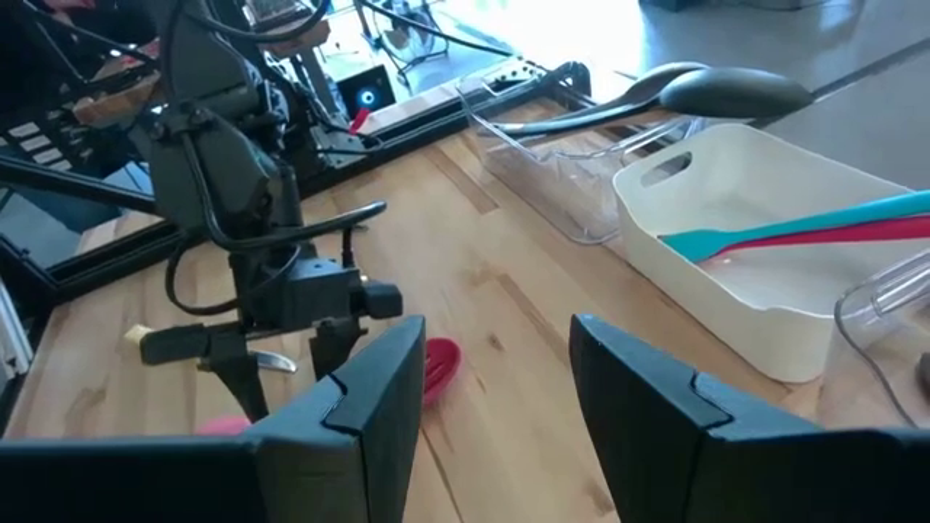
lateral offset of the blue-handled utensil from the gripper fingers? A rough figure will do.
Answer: About 18 centimeters to the right, I think.
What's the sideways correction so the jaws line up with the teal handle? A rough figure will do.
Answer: From here, 27 centimeters to the right.
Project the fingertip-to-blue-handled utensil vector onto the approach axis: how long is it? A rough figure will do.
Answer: Approximately 27 centimeters.
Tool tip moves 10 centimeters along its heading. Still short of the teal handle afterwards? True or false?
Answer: True
